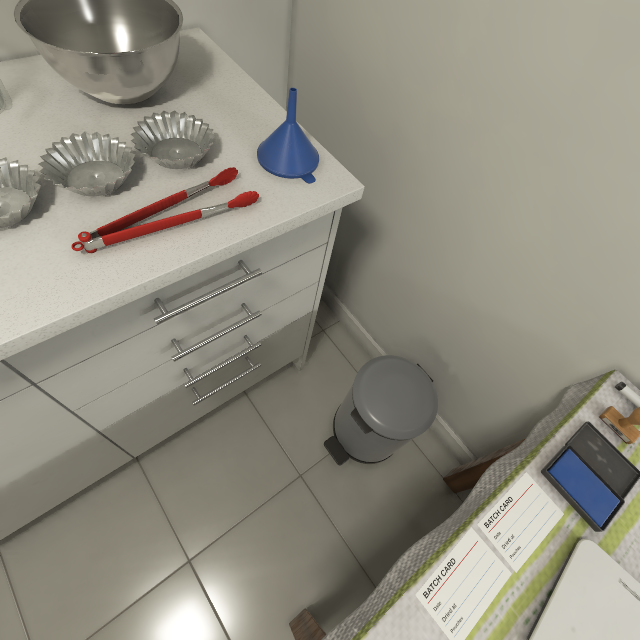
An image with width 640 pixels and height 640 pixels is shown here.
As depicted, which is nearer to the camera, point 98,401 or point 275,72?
point 98,401

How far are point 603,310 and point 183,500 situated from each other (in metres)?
1.227

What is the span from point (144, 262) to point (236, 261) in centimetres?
18.1

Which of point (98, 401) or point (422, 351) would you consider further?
point (422, 351)

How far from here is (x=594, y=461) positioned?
25.61 inches

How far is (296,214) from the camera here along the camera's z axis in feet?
2.122

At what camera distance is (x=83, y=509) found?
1.164m

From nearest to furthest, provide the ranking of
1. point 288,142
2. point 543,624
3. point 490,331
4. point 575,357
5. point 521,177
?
1. point 543,624
2. point 288,142
3. point 521,177
4. point 575,357
5. point 490,331

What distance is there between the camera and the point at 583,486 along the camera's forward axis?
615mm

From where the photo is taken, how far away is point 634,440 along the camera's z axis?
0.665 metres

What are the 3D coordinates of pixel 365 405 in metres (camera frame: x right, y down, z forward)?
(0.125, 0.234, 1.057)

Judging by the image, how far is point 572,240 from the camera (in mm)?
720

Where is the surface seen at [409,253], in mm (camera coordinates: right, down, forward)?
(255, -190, 1100)

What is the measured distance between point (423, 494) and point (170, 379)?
3.075 feet

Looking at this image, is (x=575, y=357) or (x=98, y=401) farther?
(x=575, y=357)

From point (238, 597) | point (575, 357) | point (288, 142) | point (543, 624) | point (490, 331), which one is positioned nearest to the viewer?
point (543, 624)

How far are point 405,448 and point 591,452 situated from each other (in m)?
0.784

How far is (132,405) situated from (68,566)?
24.34 inches

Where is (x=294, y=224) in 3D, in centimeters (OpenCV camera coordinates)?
(-4.4, -16.3, 65.9)

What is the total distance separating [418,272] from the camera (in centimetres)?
110.7

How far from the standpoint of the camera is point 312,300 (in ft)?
3.451

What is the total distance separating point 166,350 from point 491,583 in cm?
67.9

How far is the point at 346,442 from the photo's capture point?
1276 mm
